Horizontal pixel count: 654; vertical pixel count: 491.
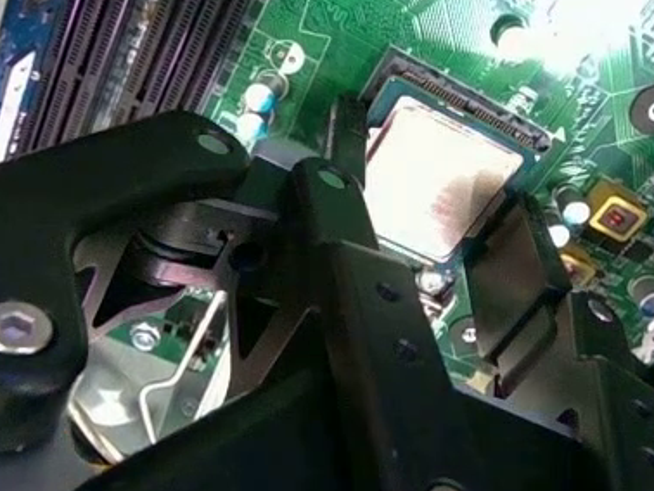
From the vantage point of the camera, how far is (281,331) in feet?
0.323

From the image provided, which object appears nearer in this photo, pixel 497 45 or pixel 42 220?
pixel 42 220

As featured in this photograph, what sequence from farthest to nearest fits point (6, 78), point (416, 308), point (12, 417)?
1. point (6, 78)
2. point (416, 308)
3. point (12, 417)

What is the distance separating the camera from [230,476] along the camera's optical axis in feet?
0.213

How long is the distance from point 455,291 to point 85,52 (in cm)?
10.3

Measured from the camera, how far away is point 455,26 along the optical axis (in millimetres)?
138

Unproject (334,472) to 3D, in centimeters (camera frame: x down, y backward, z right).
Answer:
(2.3, -7.0, 0.1)

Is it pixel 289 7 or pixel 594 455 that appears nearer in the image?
pixel 594 455

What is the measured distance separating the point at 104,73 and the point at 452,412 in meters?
0.107

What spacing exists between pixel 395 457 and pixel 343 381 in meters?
0.013

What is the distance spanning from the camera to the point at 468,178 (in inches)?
5.85

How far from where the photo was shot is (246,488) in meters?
0.064

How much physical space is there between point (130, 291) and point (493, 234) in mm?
83

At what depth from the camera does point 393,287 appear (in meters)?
0.089

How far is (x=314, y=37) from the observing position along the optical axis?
14.2cm

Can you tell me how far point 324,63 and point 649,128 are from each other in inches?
2.92

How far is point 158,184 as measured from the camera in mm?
95

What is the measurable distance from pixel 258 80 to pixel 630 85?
8.1cm

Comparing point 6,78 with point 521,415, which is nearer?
point 521,415

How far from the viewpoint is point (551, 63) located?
0.463ft

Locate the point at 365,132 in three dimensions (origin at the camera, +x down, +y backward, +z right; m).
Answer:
(-0.023, -0.136, 0.008)

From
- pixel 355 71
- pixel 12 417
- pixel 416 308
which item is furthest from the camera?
pixel 355 71

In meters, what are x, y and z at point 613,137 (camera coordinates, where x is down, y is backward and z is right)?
(-0.024, -0.150, 0.065)
